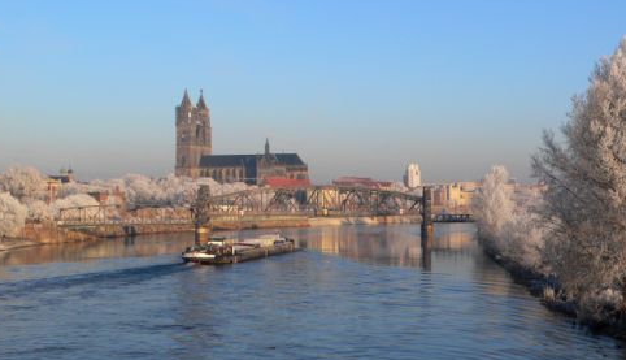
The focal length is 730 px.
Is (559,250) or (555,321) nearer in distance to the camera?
(559,250)

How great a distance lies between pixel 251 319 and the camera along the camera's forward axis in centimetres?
3753

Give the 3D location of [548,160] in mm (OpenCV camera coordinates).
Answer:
(9941, -821, 30206)

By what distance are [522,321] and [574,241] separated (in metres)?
8.32

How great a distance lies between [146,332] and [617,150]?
21.7m

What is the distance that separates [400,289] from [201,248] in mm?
33412

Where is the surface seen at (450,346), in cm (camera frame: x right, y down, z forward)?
(548, 665, 2862)

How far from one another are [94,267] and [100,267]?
0.65 metres

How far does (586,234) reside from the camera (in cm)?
2677

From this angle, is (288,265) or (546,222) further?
(288,265)

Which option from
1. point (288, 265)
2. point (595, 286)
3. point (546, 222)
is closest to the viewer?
point (595, 286)

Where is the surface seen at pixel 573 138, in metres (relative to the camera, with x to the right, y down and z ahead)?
(10.28, -1.64, 28.24)

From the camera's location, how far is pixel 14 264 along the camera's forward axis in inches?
2835

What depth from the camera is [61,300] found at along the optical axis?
146 ft

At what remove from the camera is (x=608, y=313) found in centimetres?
3223

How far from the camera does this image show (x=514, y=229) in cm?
7020

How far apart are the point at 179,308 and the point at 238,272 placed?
79.9 feet

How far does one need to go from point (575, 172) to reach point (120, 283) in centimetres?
3606

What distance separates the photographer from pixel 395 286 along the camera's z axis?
5170 cm

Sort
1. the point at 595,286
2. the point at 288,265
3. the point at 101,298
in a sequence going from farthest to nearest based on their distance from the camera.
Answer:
the point at 288,265 → the point at 101,298 → the point at 595,286

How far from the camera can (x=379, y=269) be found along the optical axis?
66.8 meters

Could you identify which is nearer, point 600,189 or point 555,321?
point 600,189

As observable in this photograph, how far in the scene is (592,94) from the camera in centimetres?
2795
